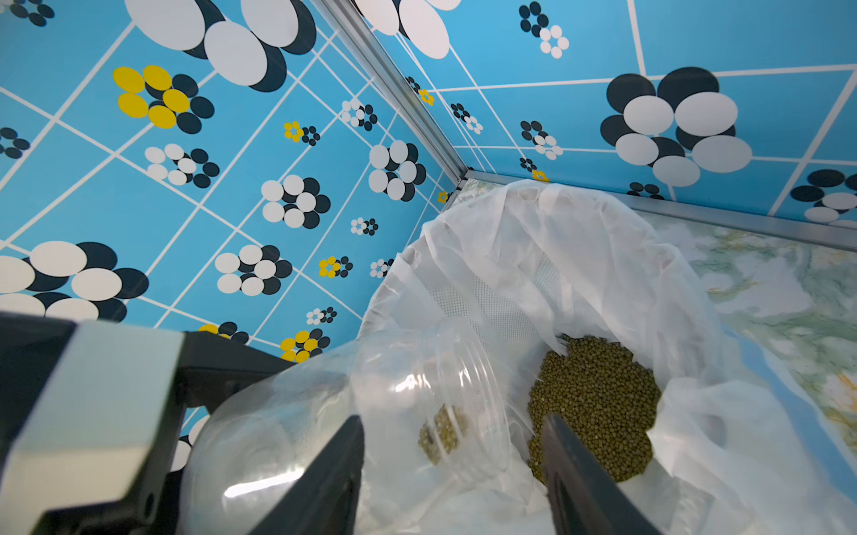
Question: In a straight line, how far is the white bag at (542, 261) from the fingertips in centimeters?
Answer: Approx. 20.8 centimetres

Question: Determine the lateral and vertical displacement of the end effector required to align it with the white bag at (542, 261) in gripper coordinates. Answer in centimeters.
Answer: Right 8.8 centimetres; down 3.5 centimetres

